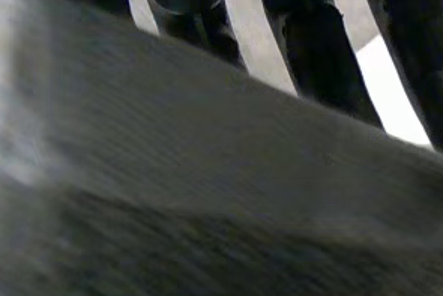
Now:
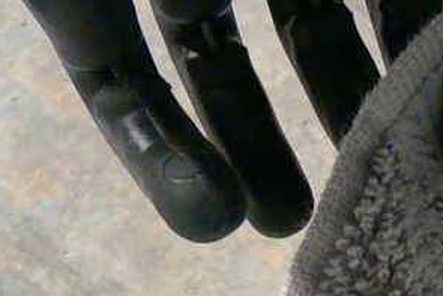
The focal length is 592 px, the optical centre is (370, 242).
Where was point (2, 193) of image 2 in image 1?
out of view
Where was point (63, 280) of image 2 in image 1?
out of view
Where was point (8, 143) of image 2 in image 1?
out of view
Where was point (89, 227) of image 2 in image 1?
out of view
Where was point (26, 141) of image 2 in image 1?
out of view
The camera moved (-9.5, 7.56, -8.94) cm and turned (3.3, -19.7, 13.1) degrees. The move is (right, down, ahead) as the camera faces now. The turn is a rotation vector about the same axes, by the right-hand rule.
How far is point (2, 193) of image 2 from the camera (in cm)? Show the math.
Same point in image 1: out of view, so can't triangulate
Estimated depth ~ 65.6 cm
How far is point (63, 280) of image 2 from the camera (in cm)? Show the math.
Same point in image 1: out of view, so can't triangulate
Estimated depth ~ 68.0 cm
